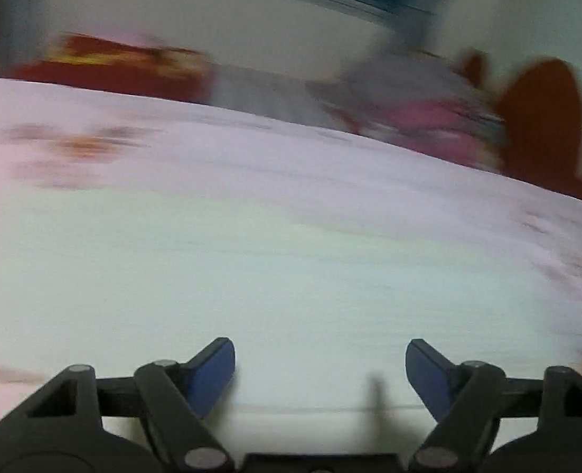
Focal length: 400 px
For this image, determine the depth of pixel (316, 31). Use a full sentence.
The distance from the camera to pixel (316, 31) is 1.681 m.
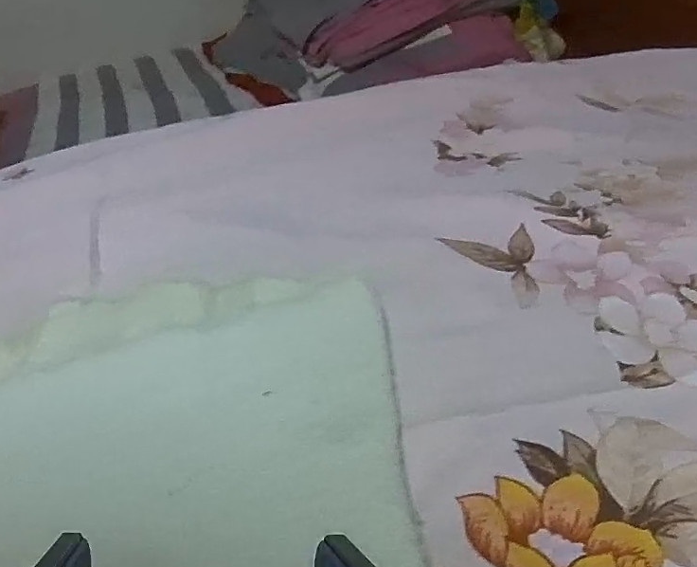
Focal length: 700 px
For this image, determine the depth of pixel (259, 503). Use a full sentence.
The distance from the camera to pixel (259, 503) is 0.215 m.
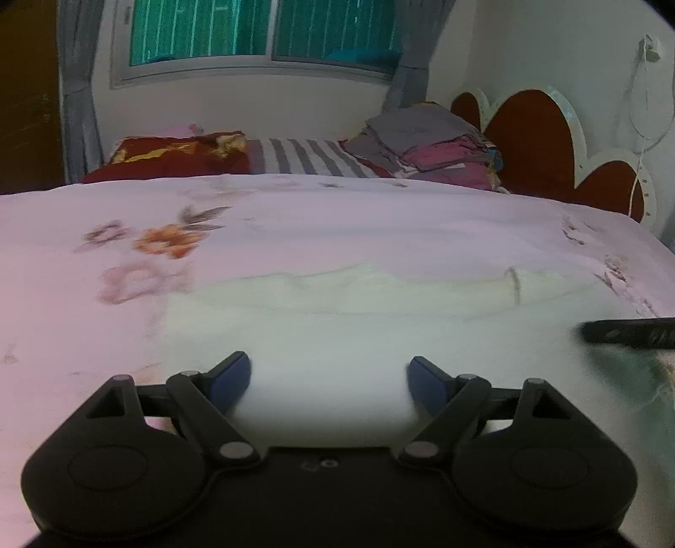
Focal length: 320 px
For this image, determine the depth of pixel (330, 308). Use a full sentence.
The distance from the camera to pixel (330, 308) is 0.197 m.
